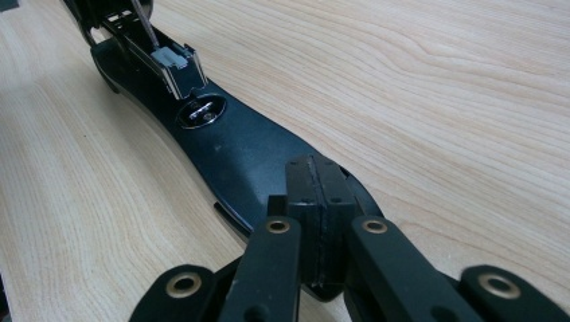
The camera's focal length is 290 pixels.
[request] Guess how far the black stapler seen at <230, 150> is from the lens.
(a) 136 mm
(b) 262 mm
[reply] a
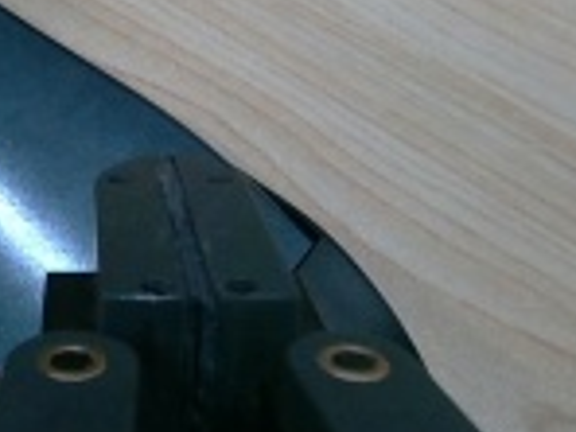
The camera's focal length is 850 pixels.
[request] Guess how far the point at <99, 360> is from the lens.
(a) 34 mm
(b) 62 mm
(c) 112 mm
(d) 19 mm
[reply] b
